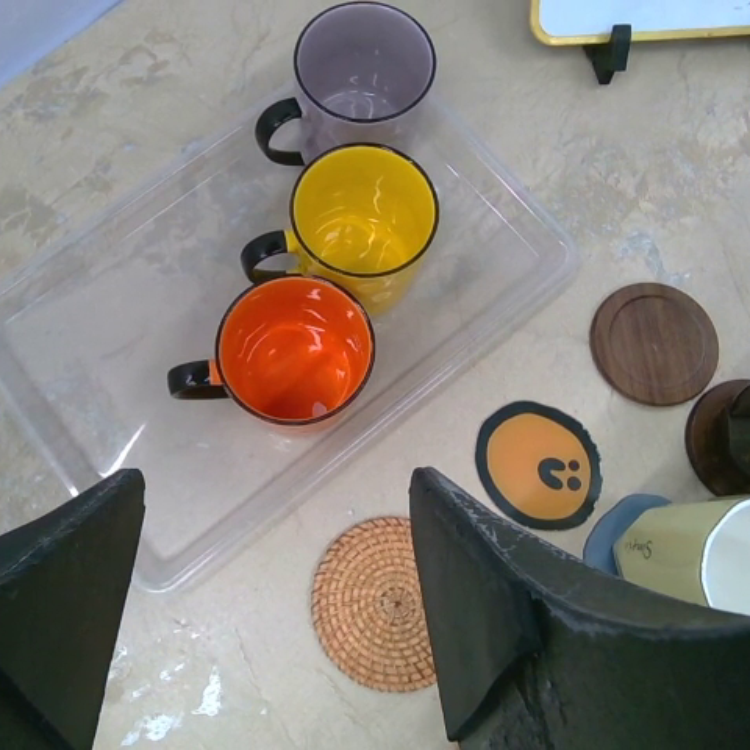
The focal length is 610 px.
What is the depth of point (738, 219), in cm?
45.2
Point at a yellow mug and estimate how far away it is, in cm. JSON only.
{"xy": [366, 210], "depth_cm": 42.2}
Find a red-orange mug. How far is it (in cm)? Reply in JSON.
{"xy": [292, 360], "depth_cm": 41.5}
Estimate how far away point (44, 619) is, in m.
0.090
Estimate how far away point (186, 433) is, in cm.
41.7
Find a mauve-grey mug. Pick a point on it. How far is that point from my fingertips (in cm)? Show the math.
Where the fingertips would meet: pixel (275, 482), depth ~ 14.8 cm
Mauve-grey mug: pixel (366, 58), depth ~ 42.4 cm
Ahead = object depth - fingertip depth = 42.4 - 14.8 = 27.6 cm
Right of the fingertips ~ 4.8 cm
Down from the fingertips ~ -25.0 cm
Straight-line distance = sqrt(ahead**2 + right**2 + down**2) = sqrt(27.6**2 + 4.8**2 + (-25.0)**2) = 37.5 cm
